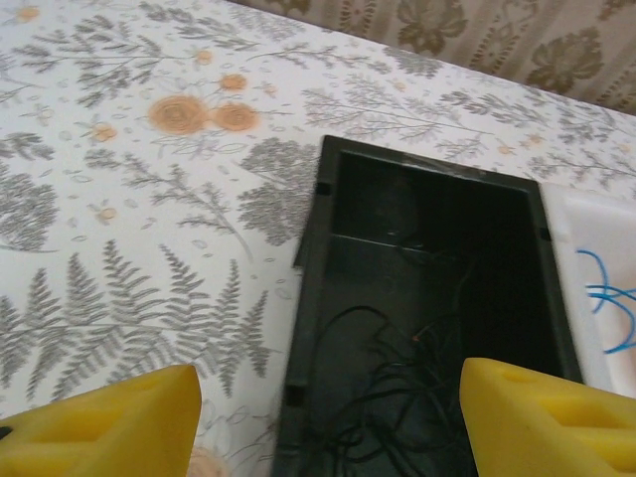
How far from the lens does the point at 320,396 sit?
0.205 metres

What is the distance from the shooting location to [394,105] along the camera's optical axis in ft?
1.094

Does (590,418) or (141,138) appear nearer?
(590,418)

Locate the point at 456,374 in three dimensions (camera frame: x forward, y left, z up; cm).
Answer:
(22.5, -7.9, -7.9)

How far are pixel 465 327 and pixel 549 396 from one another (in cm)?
17.3

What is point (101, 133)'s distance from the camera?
263mm

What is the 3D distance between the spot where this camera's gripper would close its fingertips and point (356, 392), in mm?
127

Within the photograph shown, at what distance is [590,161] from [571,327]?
252 mm

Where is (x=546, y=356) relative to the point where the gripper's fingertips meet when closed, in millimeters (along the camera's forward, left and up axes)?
(72, -95, -16)

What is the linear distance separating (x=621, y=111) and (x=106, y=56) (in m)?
0.501

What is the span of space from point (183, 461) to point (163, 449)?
0.041ft

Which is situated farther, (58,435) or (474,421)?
(474,421)

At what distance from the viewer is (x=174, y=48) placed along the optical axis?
0.318 metres

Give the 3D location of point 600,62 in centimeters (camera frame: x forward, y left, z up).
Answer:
(37.3, -27.2, 17.2)

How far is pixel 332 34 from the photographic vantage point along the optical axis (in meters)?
0.367

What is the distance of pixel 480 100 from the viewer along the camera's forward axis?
1.183 feet

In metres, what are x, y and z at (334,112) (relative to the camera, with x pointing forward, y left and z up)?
(0.315, -0.011, 0.103)

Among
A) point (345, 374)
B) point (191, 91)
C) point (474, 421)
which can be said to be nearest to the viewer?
point (474, 421)

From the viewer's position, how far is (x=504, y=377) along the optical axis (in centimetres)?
7.9

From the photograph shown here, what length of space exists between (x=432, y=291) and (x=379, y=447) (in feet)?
0.323

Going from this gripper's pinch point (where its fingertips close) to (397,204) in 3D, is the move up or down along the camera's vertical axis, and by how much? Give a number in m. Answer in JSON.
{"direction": "up", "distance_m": 0.054}

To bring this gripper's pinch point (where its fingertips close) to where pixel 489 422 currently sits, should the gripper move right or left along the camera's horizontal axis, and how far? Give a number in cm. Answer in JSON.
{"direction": "right", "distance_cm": 3.3}

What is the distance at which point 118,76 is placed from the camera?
291mm

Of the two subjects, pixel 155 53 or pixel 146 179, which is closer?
pixel 146 179

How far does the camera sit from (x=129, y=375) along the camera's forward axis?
0.195 m

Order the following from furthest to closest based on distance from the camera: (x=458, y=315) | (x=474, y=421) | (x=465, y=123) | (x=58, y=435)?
(x=465, y=123)
(x=458, y=315)
(x=474, y=421)
(x=58, y=435)

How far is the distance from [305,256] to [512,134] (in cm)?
27.6
